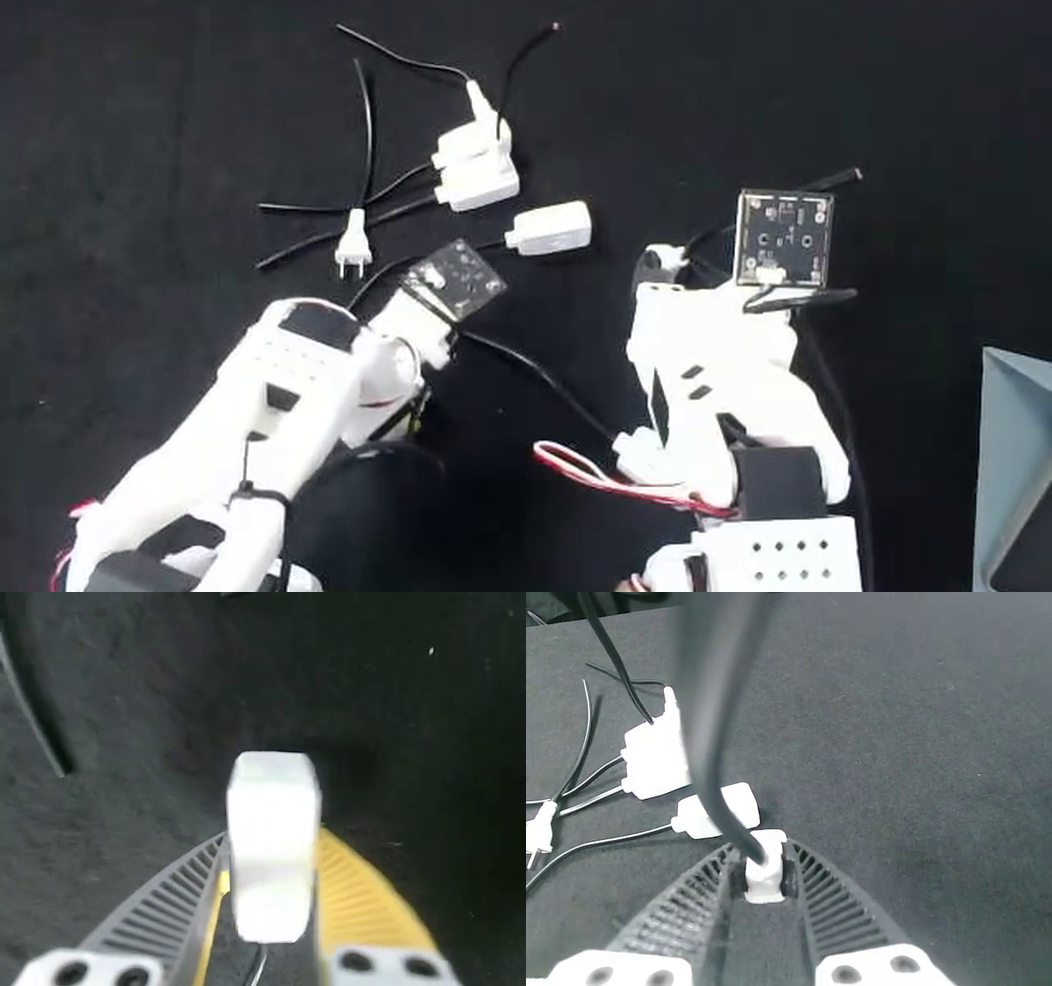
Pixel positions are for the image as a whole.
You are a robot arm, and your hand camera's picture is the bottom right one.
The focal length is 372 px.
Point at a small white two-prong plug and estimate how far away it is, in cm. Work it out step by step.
Location: (764, 876)
Edge pixels: (746, 865), (783, 867)
Size in the image = √((783 − 746)² + (867 − 865)²) = 37 px
Real size ≈ 1.2 cm
Distance from the camera = focal length × real size ÷ size in the image = 372 × 1.2 ÷ 37 = 12.1 cm
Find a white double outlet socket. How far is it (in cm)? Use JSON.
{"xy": [654, 755], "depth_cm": 27.0}
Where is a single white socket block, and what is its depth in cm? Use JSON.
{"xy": [741, 803], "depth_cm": 23.8}
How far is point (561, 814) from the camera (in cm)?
26.6
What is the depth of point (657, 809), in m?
0.259
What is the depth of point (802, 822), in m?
0.242
